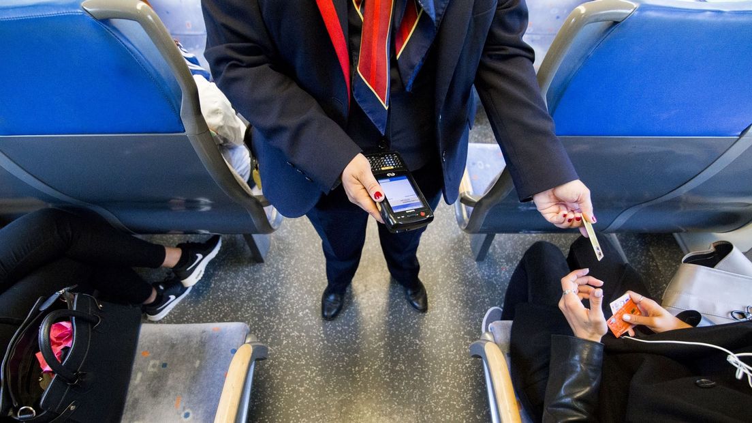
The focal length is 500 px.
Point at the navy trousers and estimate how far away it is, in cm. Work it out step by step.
Position in the image: (353, 233)
Edges: (324, 253), (436, 205)
Size in pixels = √((436 - 324)² + (253 - 205)²) = 122 px
Real size ≈ 34.4 cm
Distance from the camera = focal length × real size / size in pixels = 500 × 34.4 / 122 = 141.0 cm
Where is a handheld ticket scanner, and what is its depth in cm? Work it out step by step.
Position in the image: (399, 194)
Edges: (381, 153), (414, 228)
Size in pixels = √((414 - 381)² + (228 - 153)²) = 82 px
Real size ≈ 17.5 cm
Distance from the camera = focal length × real size / size in pixels = 500 × 17.5 / 82 = 106.7 cm
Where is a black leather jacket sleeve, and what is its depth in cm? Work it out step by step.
Position in the image: (573, 380)
Edges: (568, 421), (578, 338)
Size in pixels = √((578 - 568)² + (421 - 338)²) = 84 px
Real size ≈ 17.4 cm
Distance from the camera = focal length × real size / size in pixels = 500 × 17.4 / 84 = 103.6 cm
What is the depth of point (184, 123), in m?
1.16
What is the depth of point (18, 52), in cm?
101.2
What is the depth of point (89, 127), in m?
1.19
